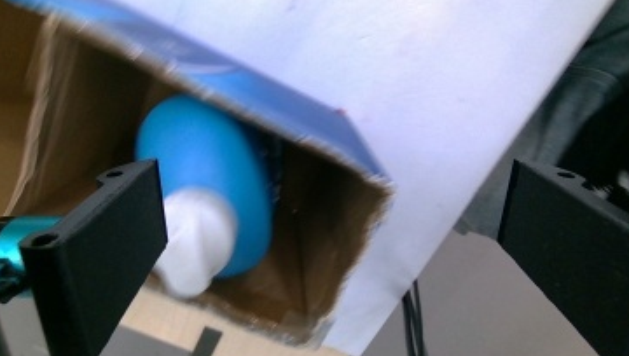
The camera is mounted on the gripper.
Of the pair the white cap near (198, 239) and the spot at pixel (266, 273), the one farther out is the spot at pixel (266, 273).
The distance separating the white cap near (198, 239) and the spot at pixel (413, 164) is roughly 25.4 centimeters.
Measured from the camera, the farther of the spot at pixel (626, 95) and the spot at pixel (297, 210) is the spot at pixel (626, 95).
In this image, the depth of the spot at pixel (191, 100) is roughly 16.1 centimeters.
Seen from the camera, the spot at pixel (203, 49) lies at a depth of 27.8 centimeters.
